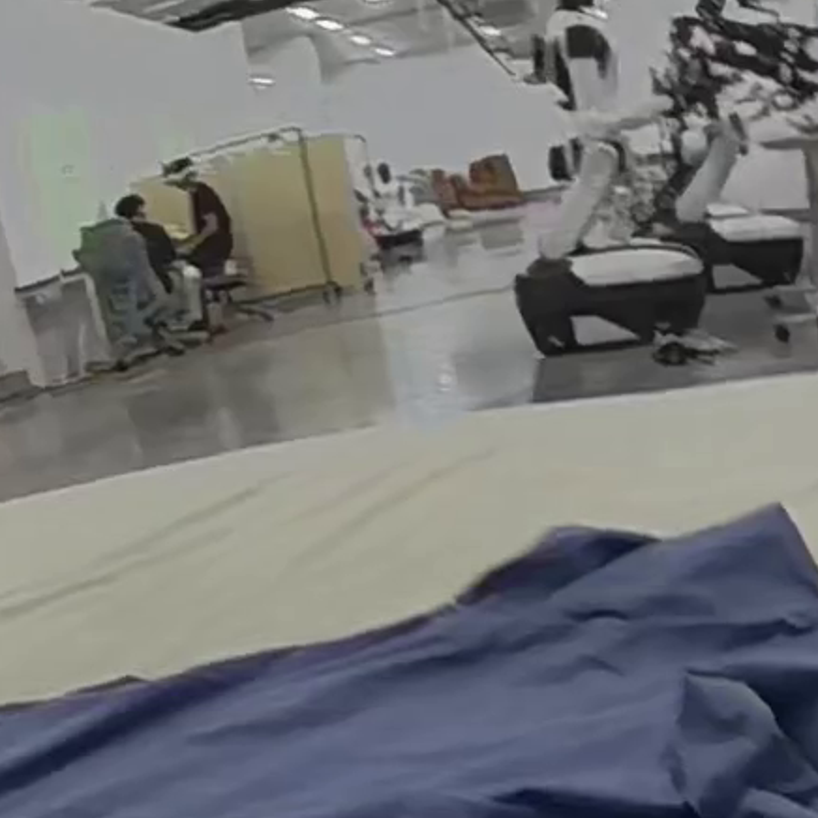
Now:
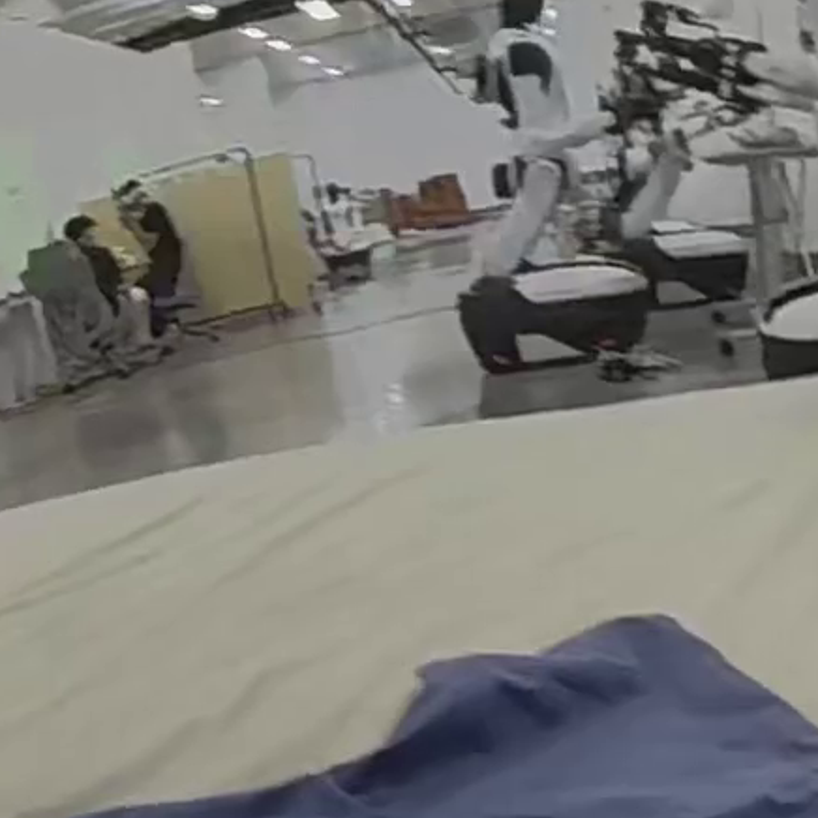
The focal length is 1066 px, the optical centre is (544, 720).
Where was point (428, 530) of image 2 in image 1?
[505, 510]
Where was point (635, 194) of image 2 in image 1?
[689, 177]
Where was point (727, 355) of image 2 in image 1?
[783, 340]
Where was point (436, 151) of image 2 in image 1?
[488, 132]
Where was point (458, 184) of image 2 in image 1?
[510, 166]
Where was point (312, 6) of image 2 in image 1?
out of view
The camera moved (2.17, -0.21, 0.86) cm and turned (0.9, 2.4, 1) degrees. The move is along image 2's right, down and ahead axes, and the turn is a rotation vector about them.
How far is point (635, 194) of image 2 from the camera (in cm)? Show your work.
In image 1: (689, 177)
Lens distortion: too large to triangulate
Depth ≈ 482.7 cm
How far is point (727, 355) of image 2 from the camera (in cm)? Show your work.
In image 1: (783, 340)
Lens distortion: too large to triangulate
Depth ≈ 369.3 cm
